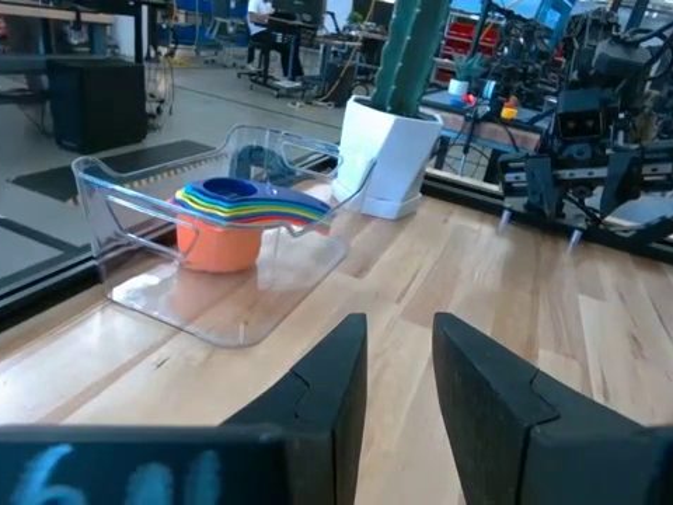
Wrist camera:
Operator: I wonder if the point at (227, 323) is further away from the camera than the point at (323, 119). (yes/no)
Robot: No.
Operator: Which is farther away in this picture, the point at (32, 393) or the point at (198, 286)?
Robot: The point at (198, 286).
Operator: What's the distance to the point at (150, 292) from the camera position, in cm?
Robot: 39.5 centimetres.
